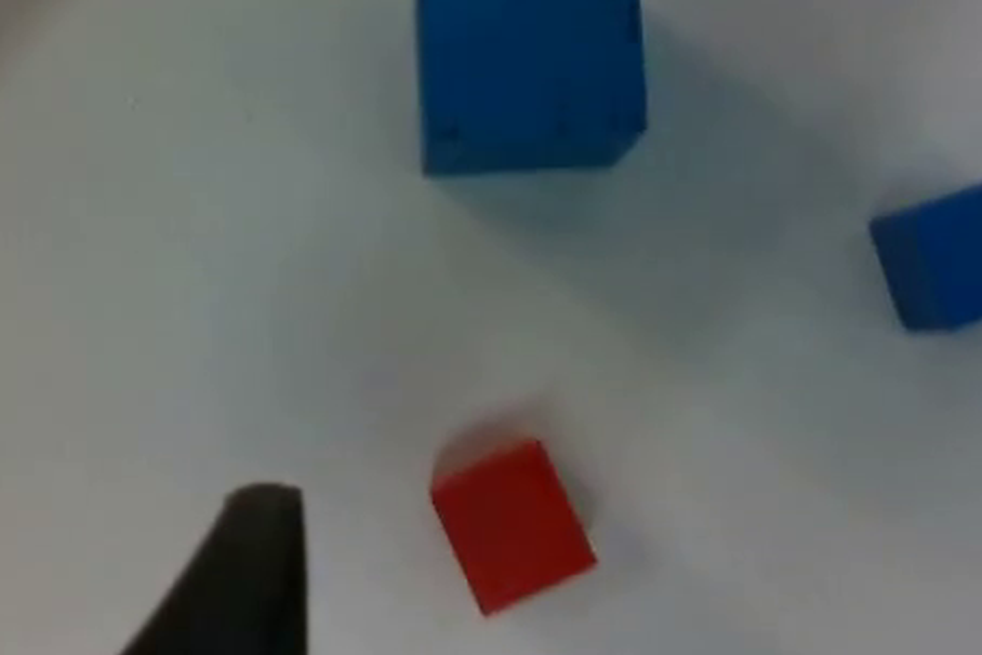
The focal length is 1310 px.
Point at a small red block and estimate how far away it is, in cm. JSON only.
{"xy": [513, 526], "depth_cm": 29.5}
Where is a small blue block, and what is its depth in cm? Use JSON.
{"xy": [967, 249], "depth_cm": 30.2}
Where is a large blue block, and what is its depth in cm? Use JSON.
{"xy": [531, 42], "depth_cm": 28.8}
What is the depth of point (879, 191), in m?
0.333
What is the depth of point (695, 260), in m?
0.331
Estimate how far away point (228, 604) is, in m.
0.092
